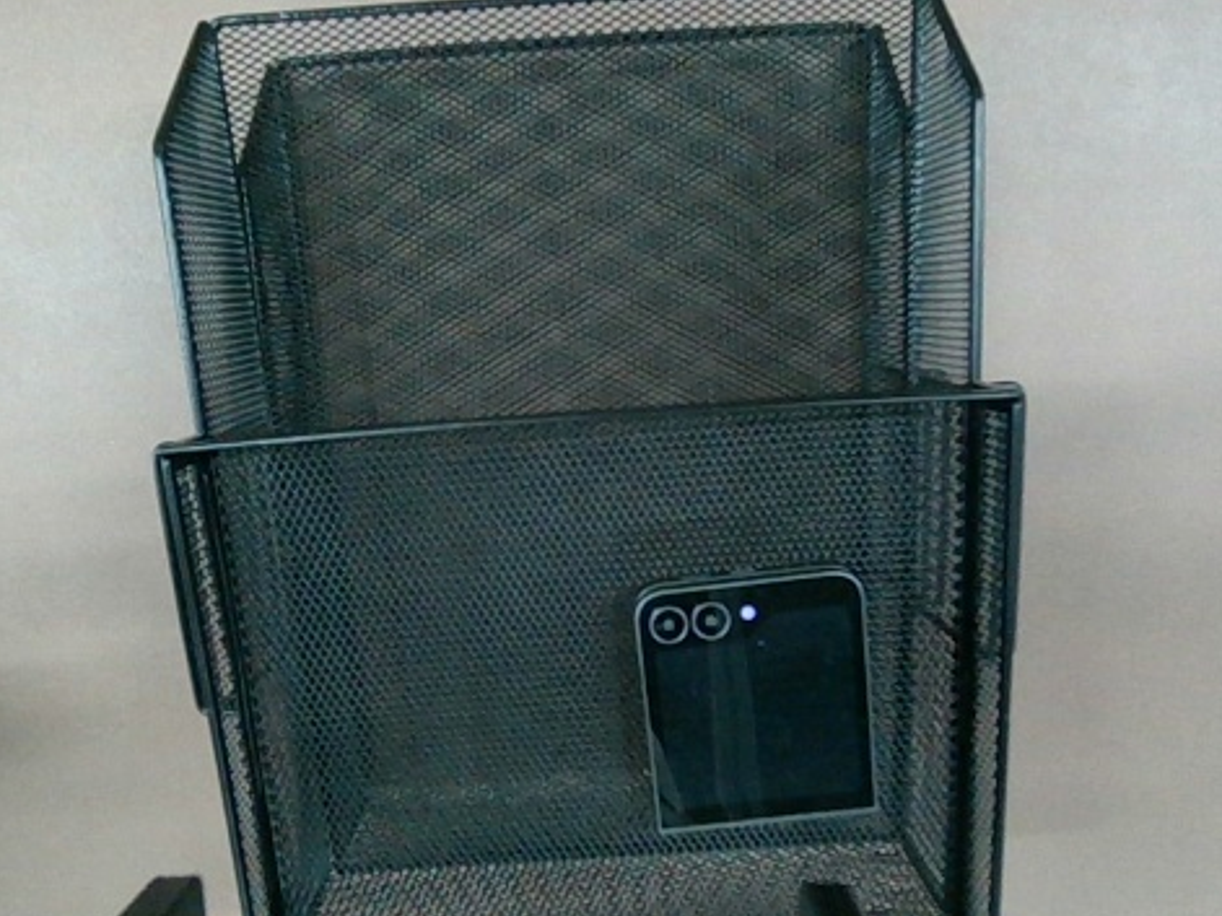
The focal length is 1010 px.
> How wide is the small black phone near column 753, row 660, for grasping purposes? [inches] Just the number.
2.8
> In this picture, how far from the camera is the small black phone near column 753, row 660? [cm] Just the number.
31.6
